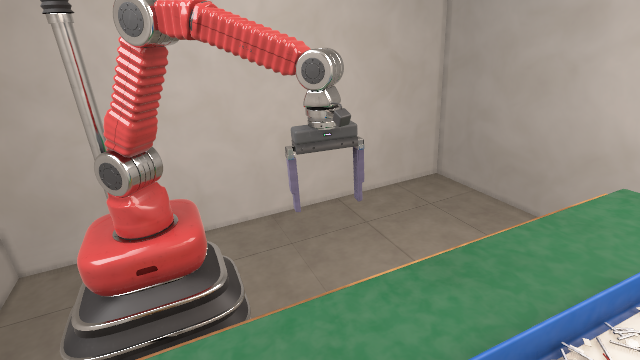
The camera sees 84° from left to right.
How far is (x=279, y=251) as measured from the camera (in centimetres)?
237.5

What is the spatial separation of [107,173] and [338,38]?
2.138 meters

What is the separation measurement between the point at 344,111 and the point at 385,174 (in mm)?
2674

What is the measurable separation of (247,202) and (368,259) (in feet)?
3.535

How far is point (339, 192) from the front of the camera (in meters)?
3.092

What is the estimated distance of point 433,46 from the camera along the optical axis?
300.7 centimetres

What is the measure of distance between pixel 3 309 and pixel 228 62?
196.8 centimetres

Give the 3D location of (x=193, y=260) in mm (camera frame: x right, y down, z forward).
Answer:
(-355, 226, 991)

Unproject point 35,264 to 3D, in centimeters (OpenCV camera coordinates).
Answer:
(-185.0, 54.9, 229.7)

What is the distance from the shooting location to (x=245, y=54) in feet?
2.236

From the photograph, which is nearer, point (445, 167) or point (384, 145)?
point (384, 145)

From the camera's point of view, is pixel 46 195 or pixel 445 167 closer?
pixel 46 195

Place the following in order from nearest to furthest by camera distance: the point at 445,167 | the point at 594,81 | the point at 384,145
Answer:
1. the point at 594,81
2. the point at 384,145
3. the point at 445,167

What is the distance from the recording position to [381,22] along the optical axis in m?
2.743

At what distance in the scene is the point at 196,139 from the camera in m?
2.458

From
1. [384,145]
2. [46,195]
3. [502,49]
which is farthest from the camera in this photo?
[384,145]

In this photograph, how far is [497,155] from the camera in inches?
109.70

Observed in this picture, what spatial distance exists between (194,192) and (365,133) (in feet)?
4.776

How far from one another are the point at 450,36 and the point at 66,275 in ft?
11.009

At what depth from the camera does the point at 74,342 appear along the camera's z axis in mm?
934

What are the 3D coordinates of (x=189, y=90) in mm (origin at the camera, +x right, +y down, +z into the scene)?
(-864, -593, 2340)

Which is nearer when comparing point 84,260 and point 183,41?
point 84,260

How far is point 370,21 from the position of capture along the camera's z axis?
8.869 ft
